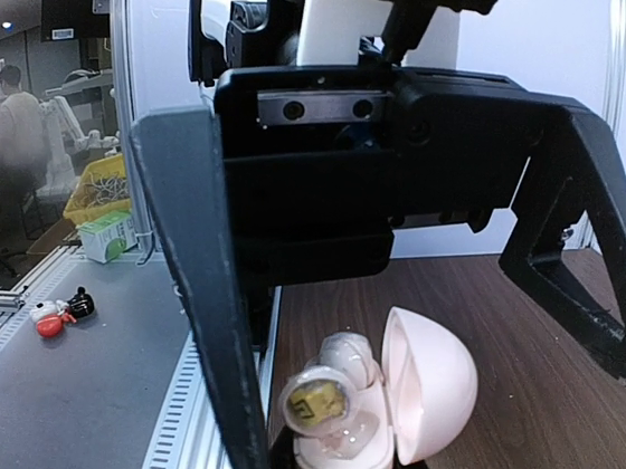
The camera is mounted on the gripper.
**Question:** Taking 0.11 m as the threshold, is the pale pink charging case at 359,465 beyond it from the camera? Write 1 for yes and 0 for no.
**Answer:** 0

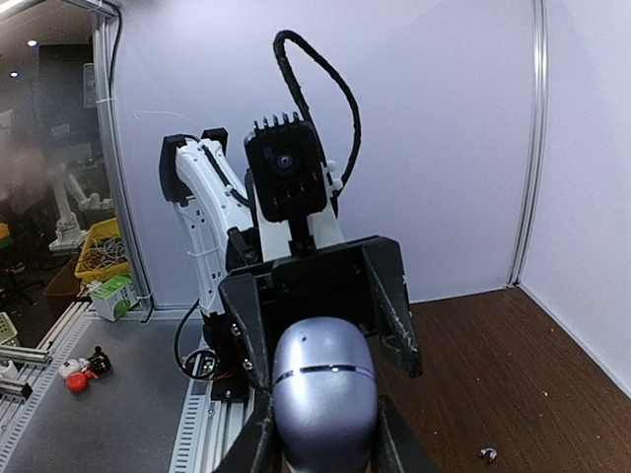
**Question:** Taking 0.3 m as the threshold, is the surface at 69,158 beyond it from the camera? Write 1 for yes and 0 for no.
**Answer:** 1

